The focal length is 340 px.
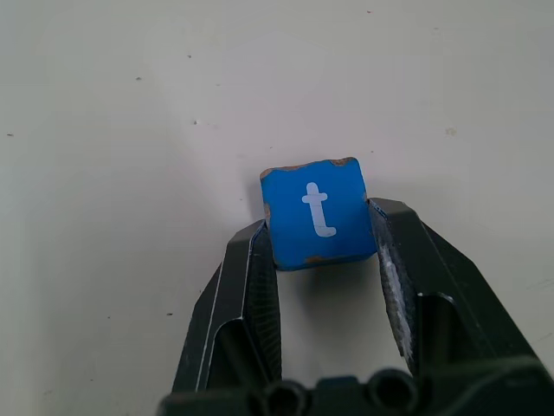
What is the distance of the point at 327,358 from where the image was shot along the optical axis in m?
0.096

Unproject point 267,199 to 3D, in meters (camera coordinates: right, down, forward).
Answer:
(-0.002, -0.003, 0.106)

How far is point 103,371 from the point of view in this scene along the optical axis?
0.333 ft

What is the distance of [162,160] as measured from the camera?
0.397 feet

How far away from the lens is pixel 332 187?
105mm

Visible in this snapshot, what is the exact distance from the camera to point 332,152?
4.61 inches

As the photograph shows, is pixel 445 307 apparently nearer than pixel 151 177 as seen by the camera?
Yes

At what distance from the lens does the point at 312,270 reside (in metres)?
0.104

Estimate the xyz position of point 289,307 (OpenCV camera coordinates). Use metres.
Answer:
(0.005, 0.029, 0.101)

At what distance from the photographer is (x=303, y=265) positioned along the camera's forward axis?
9.9 centimetres

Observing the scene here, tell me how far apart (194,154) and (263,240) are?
45 mm

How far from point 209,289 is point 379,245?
46 millimetres

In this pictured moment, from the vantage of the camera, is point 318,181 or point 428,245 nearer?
point 428,245

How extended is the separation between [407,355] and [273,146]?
76 mm

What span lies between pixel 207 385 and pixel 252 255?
1.21 inches

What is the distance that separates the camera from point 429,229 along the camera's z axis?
0.252 feet

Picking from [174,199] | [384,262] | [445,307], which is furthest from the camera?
[174,199]

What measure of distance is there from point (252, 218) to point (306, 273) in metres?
0.025

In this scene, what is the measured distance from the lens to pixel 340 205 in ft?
0.340

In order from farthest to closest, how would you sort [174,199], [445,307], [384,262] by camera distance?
1. [174,199]
2. [384,262]
3. [445,307]

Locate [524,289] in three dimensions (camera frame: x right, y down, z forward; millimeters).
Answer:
(78, 25, 104)

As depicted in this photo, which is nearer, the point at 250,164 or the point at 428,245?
the point at 428,245
